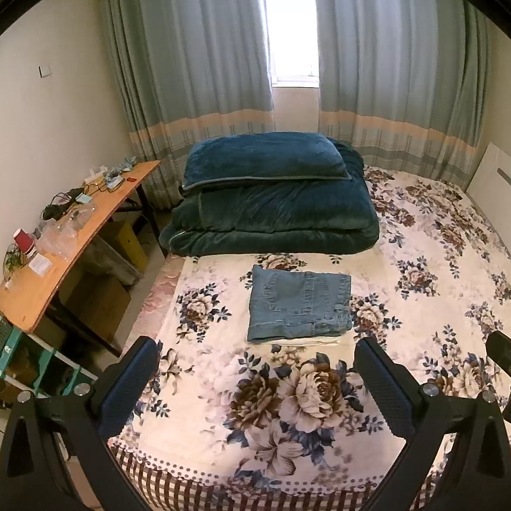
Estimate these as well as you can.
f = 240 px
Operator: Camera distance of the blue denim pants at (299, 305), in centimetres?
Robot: 76.5 centimetres.
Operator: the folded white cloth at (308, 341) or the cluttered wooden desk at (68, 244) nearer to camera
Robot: The folded white cloth.
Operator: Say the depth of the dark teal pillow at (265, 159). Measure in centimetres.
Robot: 101.7 centimetres.
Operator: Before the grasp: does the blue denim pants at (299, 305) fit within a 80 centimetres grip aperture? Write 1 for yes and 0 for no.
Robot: 1
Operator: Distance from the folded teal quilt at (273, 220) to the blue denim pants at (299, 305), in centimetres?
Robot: 38.5 centimetres.
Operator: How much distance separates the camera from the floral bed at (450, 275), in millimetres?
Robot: 804 millimetres.
